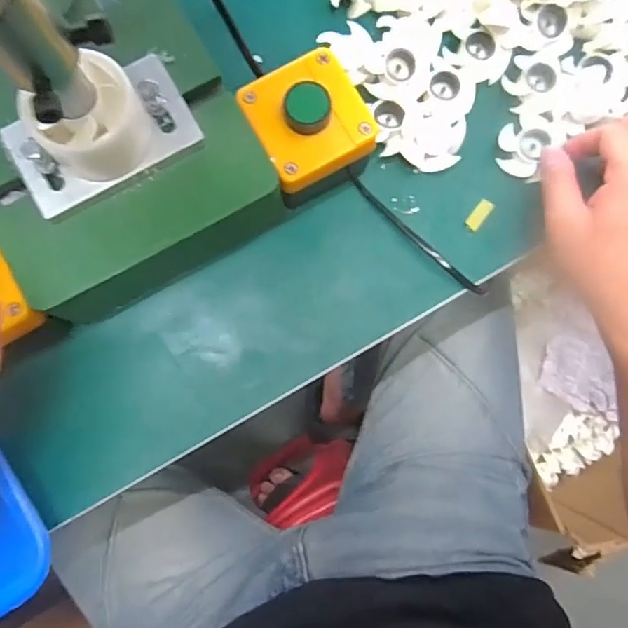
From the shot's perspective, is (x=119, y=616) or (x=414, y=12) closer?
(x=414, y=12)

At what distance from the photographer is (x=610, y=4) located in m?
0.369

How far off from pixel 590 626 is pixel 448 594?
0.375 metres

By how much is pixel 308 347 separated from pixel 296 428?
72.9 cm

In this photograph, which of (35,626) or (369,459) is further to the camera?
(35,626)

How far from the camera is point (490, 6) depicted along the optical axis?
0.384 meters

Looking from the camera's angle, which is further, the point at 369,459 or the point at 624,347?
the point at 369,459

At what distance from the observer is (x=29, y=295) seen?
30.7 centimetres

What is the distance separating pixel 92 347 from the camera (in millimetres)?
365

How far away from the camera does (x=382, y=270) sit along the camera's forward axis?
378 millimetres

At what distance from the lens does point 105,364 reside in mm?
366

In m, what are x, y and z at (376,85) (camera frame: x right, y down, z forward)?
(0.043, -0.159, 0.378)

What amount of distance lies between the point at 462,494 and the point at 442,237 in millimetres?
245

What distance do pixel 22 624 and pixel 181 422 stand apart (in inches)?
19.45

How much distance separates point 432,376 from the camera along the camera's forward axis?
21.27 inches

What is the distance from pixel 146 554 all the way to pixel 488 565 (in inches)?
12.24

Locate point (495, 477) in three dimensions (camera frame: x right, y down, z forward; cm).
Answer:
(16.7, 15.1, 50.3)

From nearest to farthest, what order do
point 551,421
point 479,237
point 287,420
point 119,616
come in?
point 479,237, point 119,616, point 551,421, point 287,420

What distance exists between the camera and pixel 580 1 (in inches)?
14.67

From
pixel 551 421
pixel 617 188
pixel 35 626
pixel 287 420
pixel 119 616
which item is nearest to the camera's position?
pixel 617 188

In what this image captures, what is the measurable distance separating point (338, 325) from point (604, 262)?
6.52 inches

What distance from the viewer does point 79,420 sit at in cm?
36.1

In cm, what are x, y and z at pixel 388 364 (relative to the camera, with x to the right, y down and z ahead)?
(8.0, 5.4, 58.6)
